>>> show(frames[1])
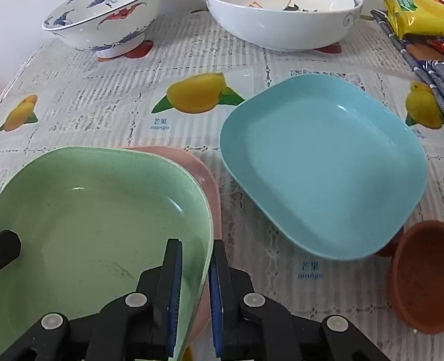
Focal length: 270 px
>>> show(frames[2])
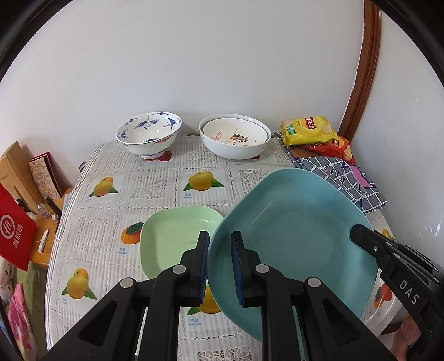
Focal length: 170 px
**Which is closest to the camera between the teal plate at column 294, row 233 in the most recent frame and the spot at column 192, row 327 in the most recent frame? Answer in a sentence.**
Comparing how far the teal plate at column 294, row 233 in the most recent frame and the spot at column 192, row 327 in the most recent frame are from the camera, the nearer is the teal plate at column 294, row 233 in the most recent frame.

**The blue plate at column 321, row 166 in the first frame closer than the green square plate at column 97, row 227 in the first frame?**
No

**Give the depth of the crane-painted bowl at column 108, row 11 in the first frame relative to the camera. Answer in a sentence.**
Seen from the camera, the crane-painted bowl at column 108, row 11 in the first frame lies at a depth of 22.7 centimetres.

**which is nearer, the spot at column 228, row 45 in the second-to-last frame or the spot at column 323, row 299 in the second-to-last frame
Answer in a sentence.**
For the spot at column 228, row 45 in the second-to-last frame versus the spot at column 323, row 299 in the second-to-last frame, closer to the camera is the spot at column 323, row 299 in the second-to-last frame.

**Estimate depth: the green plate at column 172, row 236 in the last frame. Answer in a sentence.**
In camera coordinates, the green plate at column 172, row 236 in the last frame has a depth of 28.0 centimetres.

